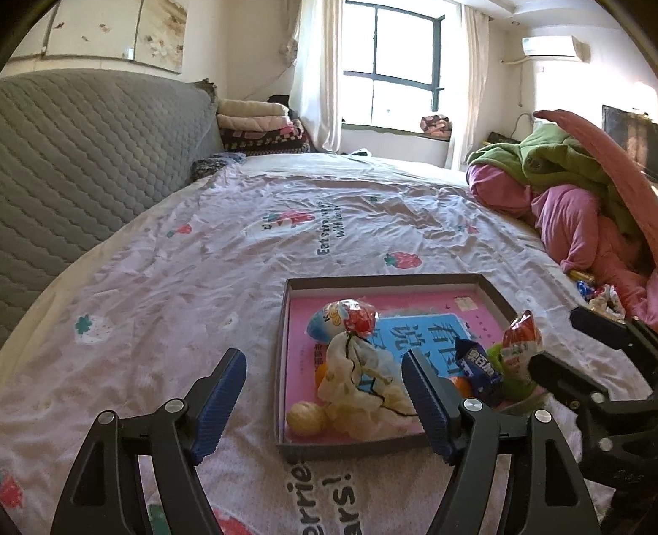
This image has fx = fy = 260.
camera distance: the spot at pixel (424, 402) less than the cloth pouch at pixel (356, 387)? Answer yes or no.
yes

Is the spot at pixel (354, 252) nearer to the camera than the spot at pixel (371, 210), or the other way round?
the spot at pixel (354, 252)

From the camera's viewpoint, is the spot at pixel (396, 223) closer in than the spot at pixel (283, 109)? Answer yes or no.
yes

